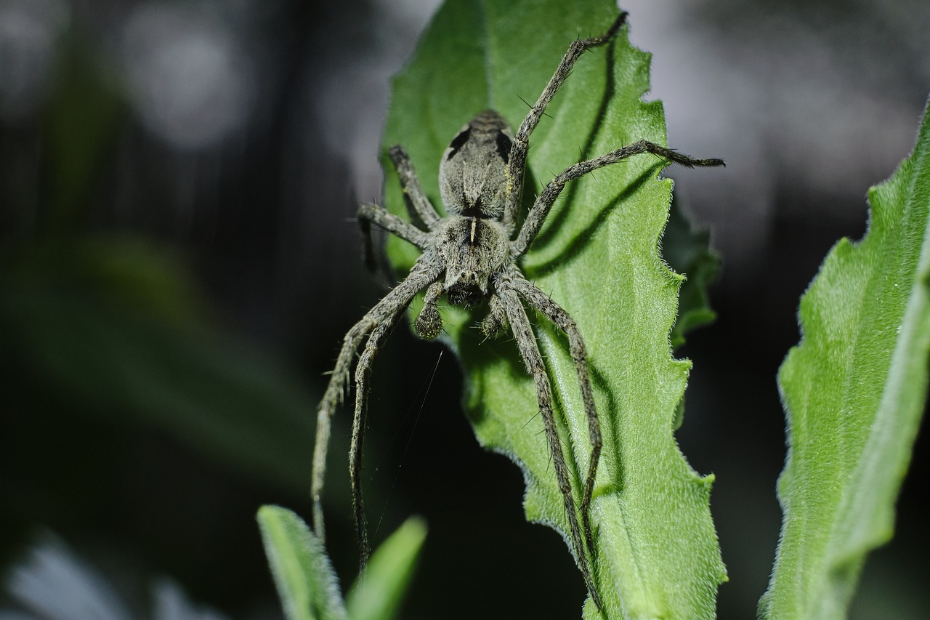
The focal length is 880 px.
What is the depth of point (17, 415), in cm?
7.4
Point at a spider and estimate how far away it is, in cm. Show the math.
Location: (478, 278)
Opposite edges: (362, 566), (575, 40)
Span in the image = √((575 − 362)² + (566 − 40)²) = 567 px
True span ≈ 3.5 cm
Depth = focal length × true span ÷ span in the image = 880 × 3.5 ÷ 567 = 5.4 cm
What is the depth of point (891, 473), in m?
0.026
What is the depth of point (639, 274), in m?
0.037
